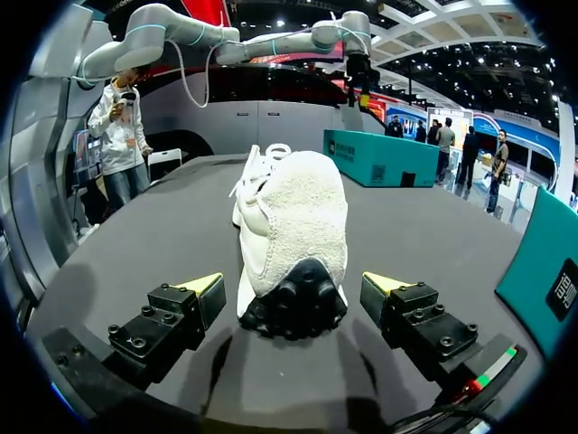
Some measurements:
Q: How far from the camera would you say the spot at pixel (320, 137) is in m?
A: 2.6
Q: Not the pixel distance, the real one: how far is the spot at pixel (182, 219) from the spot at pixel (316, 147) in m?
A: 2.6
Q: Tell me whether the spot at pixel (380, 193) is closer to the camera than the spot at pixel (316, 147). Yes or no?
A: Yes.
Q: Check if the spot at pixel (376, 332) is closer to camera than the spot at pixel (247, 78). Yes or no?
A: Yes.
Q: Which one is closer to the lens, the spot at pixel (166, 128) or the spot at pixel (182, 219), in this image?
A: spot at pixel (182, 219)
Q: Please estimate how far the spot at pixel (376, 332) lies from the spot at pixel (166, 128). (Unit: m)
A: 3.0
